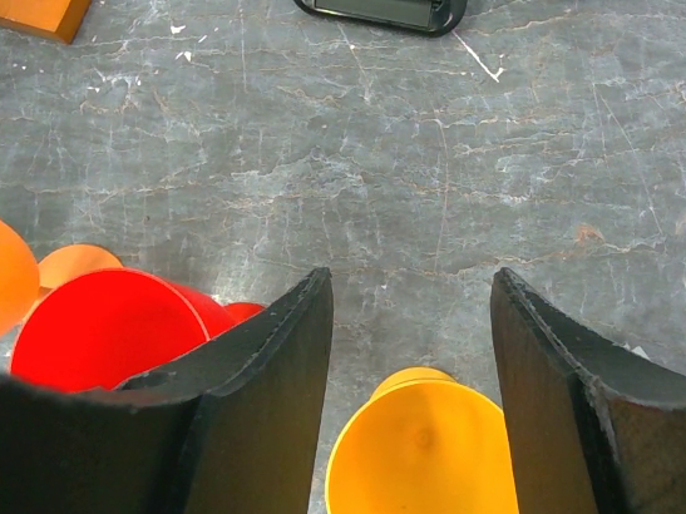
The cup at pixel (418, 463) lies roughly 4.2 inches from the fingertips.
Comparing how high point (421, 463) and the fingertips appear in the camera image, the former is lower.
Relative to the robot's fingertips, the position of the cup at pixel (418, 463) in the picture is lower.
